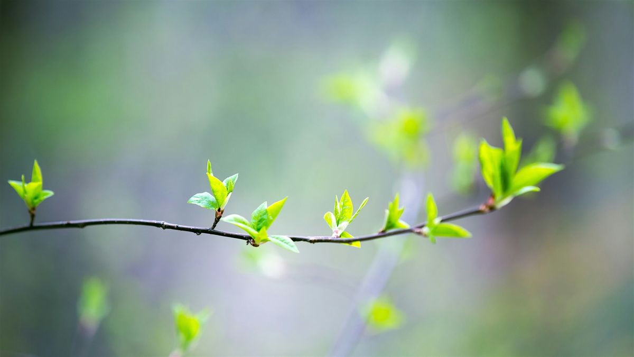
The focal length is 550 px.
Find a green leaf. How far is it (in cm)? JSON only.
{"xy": [510, 152], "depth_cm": 20.8}
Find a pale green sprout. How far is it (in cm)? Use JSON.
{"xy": [508, 170], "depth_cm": 20.8}
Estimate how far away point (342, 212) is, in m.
0.203
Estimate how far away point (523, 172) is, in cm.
21.1
